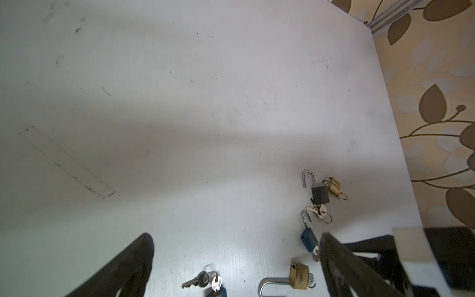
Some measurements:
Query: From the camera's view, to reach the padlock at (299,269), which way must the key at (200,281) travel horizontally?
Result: right
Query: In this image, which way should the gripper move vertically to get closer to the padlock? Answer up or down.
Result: down
